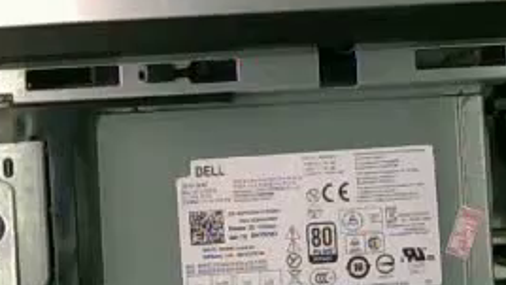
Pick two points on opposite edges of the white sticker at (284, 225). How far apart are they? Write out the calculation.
Physical size ≈ 7.7 cm
Opposite edges: (181, 233), (437, 215)
Size in pixels = √((437 − 181)² + (233 − 215)²) = 257 px
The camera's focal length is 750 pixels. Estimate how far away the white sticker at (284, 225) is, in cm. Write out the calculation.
Distance from the camera = focal length × physical size / size in pixels = 750 × 7.7 / 257 = 22.5 cm
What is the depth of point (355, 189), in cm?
22.3
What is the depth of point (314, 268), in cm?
22.3
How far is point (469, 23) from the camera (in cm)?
21.5
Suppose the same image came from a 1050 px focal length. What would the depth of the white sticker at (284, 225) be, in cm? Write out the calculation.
Distance from the camera = focal length × physical size / size in pixels = 1050 × 7.7 / 257 = 31.5 cm
